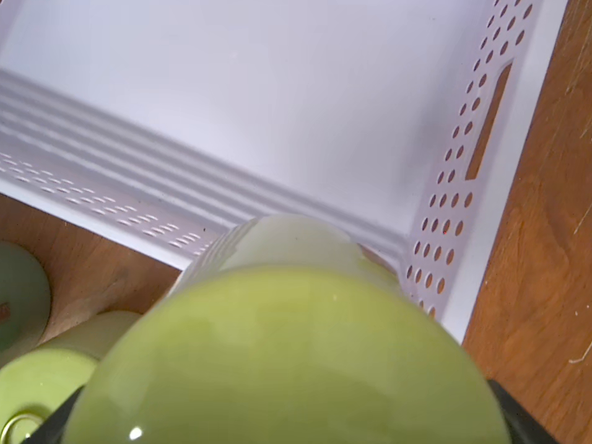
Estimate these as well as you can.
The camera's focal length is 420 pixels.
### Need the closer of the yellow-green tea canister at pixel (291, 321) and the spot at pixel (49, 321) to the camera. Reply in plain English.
Going with the yellow-green tea canister at pixel (291, 321).

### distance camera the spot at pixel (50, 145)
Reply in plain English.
Depth: 27.6 centimetres.

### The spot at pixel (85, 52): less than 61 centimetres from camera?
Yep

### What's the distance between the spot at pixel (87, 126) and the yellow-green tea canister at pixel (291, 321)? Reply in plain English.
The distance is about 26.3 centimetres.

